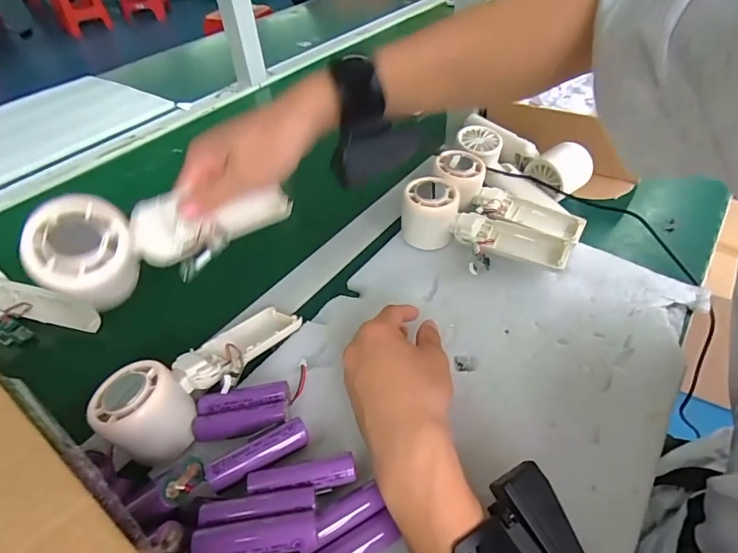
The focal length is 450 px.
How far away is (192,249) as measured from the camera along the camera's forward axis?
1.030 ft

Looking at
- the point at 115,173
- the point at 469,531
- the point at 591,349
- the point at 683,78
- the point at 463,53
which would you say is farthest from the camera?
the point at 115,173

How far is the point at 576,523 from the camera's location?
28.7cm

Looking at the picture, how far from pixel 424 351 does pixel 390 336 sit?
0.080 ft

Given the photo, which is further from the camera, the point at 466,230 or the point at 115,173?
the point at 115,173

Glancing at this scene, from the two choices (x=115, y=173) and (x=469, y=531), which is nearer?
(x=469, y=531)

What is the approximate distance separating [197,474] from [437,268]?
0.274 m

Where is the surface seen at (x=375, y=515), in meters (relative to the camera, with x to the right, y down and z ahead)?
(0.004, 0.146, 0.276)

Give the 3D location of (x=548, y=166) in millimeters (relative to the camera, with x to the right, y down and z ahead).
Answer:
(197, -121, 495)

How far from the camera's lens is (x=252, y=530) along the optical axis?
0.245 meters

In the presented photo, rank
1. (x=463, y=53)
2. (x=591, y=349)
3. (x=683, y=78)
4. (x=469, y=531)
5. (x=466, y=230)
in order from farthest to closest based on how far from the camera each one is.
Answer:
1. (x=466, y=230)
2. (x=591, y=349)
3. (x=463, y=53)
4. (x=683, y=78)
5. (x=469, y=531)

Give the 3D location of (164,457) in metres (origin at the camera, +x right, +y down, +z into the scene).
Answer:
(-0.142, 0.126, 0.312)

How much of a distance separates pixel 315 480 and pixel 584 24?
1.146 ft

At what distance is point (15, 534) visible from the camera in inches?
6.12

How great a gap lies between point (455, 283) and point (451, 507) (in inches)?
9.10

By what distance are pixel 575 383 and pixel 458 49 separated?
10.30 inches

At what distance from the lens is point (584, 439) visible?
1.031 ft

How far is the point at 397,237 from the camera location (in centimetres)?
47.4

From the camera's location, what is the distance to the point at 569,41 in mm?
315

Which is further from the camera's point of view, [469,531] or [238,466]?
[238,466]

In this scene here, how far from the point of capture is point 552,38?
0.310m

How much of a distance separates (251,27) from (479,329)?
0.685 metres

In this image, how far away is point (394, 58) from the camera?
1.034 feet
